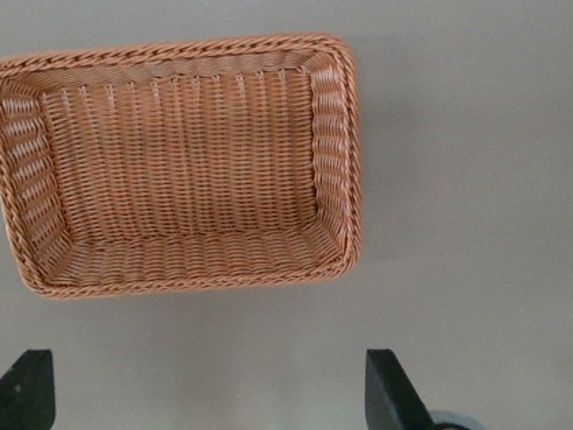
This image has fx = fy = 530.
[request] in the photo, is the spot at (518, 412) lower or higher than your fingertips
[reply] lower
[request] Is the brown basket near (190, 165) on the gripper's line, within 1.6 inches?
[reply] no
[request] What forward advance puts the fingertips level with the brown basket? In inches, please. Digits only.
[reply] 15
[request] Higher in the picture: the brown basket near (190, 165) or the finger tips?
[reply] the brown basket near (190, 165)
